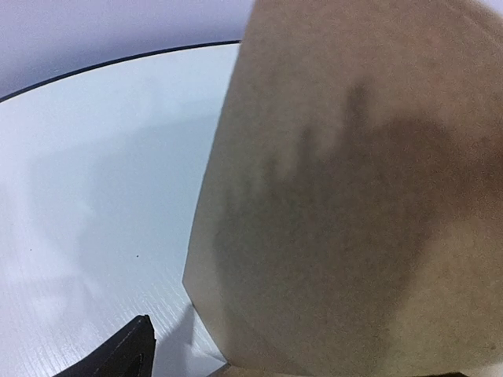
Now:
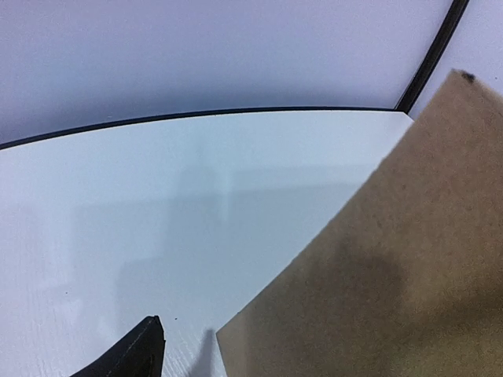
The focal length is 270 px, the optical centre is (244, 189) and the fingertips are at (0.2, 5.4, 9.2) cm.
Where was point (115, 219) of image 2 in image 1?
[70, 167]
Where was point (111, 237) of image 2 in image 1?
[68, 186]
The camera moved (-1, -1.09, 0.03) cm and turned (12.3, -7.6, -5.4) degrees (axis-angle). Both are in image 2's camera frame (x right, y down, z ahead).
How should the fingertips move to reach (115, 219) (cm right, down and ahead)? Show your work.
Same point in image 1: (70, 167)
Lens distortion: too large to triangulate
Depth by eye ≈ 20.4 cm
Right of the camera ≈ -10.6 cm
Down from the camera ≈ 2.5 cm
Offset = (right, down, depth) - fingertips = (-10.6, 2.5, 20.4) - (0.2, 5.4, 9.2) = (-10.8, -2.9, 11.2) cm
Would the fingertips close on that exact spot? no
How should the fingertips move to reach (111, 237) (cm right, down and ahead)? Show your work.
Same point in image 1: (68, 186)
Lens distortion: too large to triangulate
Depth by eye ≈ 19.2 cm
Right of the camera ≈ -10.4 cm
Down from the camera ≈ 3.8 cm
Offset = (right, down, depth) - fingertips = (-10.4, 3.8, 19.2) - (0.2, 5.4, 9.2) = (-10.6, -1.6, 10.0) cm
Would the fingertips close on that exact spot? no
